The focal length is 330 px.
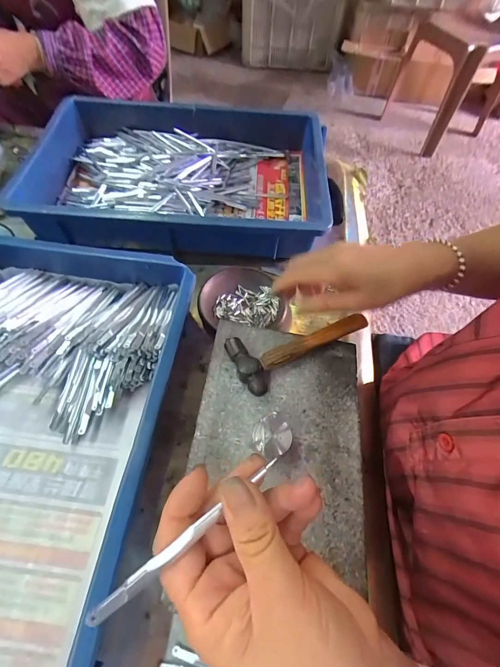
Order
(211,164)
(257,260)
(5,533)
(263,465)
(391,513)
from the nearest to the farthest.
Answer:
(263,465)
(5,533)
(391,513)
(257,260)
(211,164)

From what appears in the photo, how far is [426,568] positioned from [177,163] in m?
0.597

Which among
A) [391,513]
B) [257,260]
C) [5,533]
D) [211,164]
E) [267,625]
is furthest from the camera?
[211,164]

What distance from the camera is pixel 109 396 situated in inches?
13.17

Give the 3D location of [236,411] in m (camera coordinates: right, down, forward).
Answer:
(-0.012, 0.074, 0.306)

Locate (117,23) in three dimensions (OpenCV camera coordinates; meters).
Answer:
(-0.253, -0.594, 0.623)

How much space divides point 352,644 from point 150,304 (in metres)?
0.336

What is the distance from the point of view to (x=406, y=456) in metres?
0.277

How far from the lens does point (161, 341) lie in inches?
13.20

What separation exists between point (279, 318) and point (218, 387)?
0.485 ft

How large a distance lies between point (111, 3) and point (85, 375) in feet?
2.537

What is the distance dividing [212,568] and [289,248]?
386 mm

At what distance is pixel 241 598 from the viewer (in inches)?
5.84

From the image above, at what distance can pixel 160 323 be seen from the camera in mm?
353

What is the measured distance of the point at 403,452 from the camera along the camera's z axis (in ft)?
0.921

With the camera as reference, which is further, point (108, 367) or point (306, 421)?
point (108, 367)

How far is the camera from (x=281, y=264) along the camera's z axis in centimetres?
48.3

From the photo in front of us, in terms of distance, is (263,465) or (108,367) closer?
(263,465)

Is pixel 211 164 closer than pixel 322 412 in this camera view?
No

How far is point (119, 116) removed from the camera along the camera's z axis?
23.15 inches

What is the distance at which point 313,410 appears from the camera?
0.309 m

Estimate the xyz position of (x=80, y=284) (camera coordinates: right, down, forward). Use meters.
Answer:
(-0.214, -0.062, 0.410)

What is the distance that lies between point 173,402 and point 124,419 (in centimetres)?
5.3
